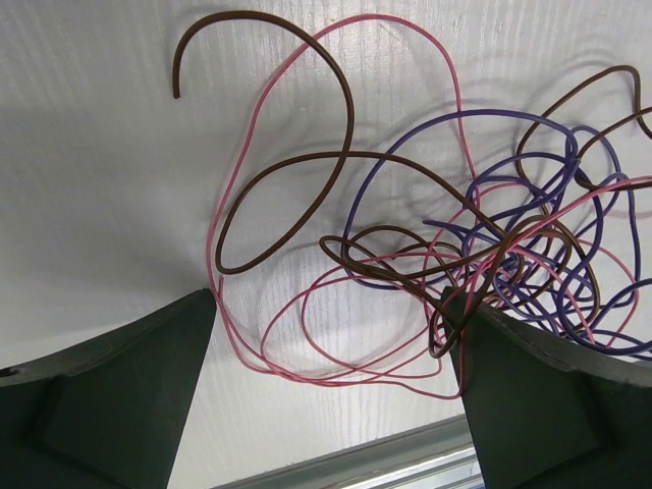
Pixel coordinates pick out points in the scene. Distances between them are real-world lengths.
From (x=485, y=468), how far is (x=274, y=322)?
0.094 meters

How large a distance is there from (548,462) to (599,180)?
142 millimetres

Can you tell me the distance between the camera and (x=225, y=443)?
202 mm

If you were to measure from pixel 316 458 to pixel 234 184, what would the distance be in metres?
0.175

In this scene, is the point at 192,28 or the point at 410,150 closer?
the point at 192,28

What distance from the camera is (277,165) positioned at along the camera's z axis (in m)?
0.130

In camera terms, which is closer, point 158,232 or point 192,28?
point 192,28

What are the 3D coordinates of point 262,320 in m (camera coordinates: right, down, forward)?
(-0.021, 0.028, 0.165)

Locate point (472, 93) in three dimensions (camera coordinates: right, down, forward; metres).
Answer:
(0.055, -0.056, 0.133)

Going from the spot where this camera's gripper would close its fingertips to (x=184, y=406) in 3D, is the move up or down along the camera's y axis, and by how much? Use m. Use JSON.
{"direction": "down", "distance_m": 0.030}

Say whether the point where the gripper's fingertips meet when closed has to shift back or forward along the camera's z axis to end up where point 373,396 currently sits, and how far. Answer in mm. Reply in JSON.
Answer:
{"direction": "forward", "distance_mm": 61}

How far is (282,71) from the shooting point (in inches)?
4.59

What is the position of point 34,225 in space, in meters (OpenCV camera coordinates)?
(-0.087, -0.009, 0.124)

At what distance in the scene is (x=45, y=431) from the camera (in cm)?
6.5

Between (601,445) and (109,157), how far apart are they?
0.135 m

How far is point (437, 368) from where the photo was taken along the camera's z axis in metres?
0.211

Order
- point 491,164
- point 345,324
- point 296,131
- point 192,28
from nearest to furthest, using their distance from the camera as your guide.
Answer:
point 192,28 < point 296,131 < point 491,164 < point 345,324

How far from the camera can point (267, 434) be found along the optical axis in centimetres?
20.6

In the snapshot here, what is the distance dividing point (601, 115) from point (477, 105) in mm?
58

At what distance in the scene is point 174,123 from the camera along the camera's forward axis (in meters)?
0.118

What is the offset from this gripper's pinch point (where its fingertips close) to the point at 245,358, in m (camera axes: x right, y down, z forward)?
(-0.028, 0.029, 0.024)

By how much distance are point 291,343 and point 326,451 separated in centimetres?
9.2

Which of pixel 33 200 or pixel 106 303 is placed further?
pixel 106 303

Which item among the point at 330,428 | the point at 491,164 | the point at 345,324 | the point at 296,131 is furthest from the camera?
the point at 330,428

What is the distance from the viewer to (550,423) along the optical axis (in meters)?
0.073

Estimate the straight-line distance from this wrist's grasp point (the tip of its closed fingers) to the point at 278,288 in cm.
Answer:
1.6

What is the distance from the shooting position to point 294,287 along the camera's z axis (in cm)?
16.0
